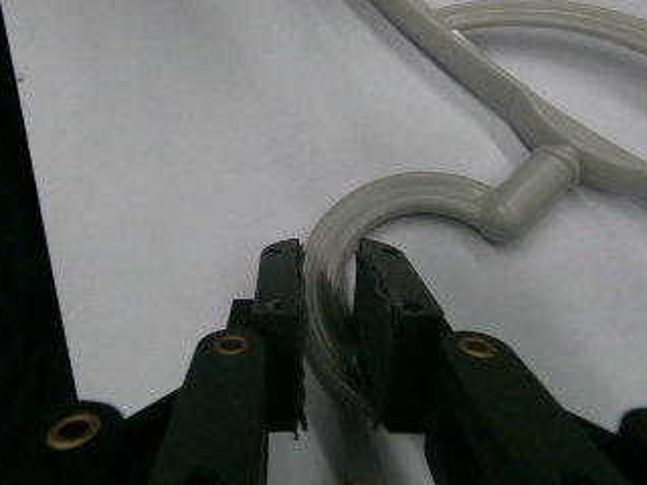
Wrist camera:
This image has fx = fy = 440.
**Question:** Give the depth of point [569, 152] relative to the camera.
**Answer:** 0.121 m.

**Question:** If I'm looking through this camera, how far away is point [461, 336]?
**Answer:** 0.070 m.

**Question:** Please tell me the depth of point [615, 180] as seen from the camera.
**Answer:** 0.123 m.

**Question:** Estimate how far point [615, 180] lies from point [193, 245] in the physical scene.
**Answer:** 0.115 m.

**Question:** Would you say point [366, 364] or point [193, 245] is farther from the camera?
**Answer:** Point [193, 245].

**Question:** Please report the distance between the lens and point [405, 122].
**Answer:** 0.138 m.

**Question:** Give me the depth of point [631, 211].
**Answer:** 0.125 m.

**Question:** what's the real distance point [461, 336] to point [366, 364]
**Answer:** 0.020 m.

